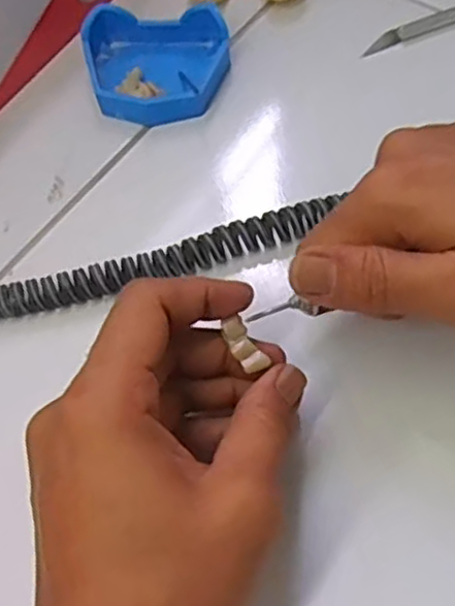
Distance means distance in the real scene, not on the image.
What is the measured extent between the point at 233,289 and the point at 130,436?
7.9cm

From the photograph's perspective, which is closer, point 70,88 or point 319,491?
point 319,491

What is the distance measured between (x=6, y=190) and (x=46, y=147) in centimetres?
3.4

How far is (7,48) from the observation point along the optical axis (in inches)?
15.13

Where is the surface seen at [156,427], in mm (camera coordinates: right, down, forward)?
(-24, 42, 236)

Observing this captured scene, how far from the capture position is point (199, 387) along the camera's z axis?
0.285 m

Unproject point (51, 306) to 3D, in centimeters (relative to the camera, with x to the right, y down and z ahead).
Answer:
(-8.2, 0.2, 33.3)

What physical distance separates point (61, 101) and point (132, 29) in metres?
0.058

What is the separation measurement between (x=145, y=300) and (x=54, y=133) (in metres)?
0.183

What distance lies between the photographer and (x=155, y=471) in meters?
0.222

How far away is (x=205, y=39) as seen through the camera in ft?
1.330

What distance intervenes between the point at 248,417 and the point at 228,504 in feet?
0.132

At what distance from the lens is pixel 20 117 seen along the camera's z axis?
1.306ft

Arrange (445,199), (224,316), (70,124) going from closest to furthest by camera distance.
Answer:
(445,199) < (224,316) < (70,124)

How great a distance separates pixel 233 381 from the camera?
28.7 centimetres

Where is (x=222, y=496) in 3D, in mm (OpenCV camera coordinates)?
(-2, 62, 225)

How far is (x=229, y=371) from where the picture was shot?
284 millimetres

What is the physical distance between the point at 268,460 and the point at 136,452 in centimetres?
4.7

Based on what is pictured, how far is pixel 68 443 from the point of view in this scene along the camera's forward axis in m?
0.227

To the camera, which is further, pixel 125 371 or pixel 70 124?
pixel 70 124

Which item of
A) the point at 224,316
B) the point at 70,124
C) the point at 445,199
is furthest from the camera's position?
the point at 70,124

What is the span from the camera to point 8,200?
1.223ft

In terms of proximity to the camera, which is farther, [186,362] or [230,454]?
[186,362]
